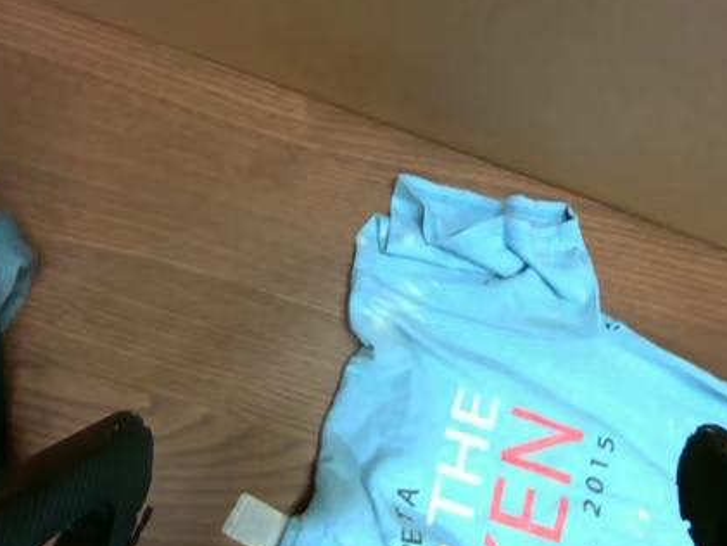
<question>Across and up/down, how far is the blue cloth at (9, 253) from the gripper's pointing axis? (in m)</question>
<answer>0.246m left and 0.078m down</answer>
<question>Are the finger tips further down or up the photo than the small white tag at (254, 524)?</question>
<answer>Up</answer>
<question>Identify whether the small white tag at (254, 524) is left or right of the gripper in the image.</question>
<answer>Left</answer>
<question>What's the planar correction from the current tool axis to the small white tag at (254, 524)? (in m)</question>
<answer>0.107m left and 0.249m down</answer>
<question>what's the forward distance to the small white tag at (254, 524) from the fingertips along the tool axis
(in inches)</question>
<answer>6.9in</answer>
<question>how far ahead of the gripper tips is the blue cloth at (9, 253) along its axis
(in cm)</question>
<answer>22.6cm</answer>
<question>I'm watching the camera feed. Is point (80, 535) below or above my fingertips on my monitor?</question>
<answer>Below</answer>
